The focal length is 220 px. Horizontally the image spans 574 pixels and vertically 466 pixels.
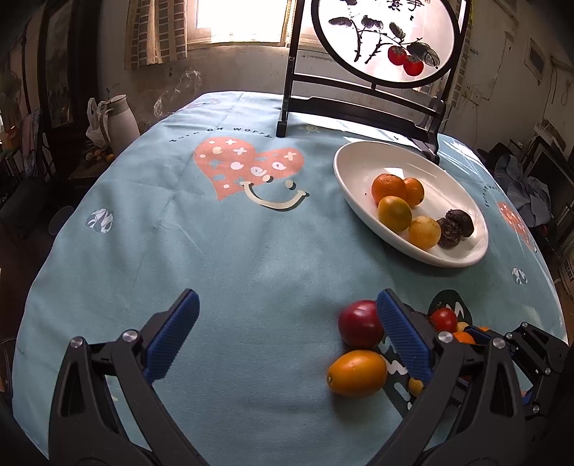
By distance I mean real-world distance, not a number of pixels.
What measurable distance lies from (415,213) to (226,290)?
255 mm

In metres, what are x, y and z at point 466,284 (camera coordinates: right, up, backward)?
(0.220, -0.071, -0.198)

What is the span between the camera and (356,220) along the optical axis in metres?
0.246

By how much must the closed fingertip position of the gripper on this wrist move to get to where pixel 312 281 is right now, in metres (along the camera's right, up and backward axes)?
(0.022, -0.013, -0.057)

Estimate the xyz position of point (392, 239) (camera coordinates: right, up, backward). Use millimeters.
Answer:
(101, -12, -195)

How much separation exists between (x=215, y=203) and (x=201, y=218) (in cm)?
2.5

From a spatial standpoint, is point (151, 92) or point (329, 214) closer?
point (329, 214)

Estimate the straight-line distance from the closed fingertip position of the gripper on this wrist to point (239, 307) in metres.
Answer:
0.058

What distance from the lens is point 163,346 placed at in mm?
67

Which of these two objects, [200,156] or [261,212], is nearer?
[261,212]

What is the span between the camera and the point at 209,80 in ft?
2.779

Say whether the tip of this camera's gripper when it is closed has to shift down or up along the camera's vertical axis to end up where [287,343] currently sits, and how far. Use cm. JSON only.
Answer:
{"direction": "down", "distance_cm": 5.3}

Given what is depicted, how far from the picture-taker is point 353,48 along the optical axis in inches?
12.21

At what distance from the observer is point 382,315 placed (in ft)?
0.340

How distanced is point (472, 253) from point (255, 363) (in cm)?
27.3

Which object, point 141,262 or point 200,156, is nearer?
point 141,262

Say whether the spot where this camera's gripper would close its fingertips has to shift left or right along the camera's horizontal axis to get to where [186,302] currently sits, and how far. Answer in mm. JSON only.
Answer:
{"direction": "left", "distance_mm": 49}

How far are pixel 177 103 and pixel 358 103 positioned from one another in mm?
855

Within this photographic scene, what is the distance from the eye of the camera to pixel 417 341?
0.067m

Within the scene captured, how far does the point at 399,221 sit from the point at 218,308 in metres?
0.195

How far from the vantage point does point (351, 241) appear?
0.226m

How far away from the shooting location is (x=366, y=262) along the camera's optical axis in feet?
0.684

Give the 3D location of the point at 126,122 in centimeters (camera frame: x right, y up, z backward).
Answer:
(-60.6, 39.8, -59.8)

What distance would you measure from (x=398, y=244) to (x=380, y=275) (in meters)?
0.035

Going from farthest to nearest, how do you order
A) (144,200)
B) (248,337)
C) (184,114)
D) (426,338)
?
(184,114) > (144,200) > (248,337) > (426,338)

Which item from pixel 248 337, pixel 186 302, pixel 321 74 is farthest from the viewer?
pixel 321 74

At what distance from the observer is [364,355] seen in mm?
124
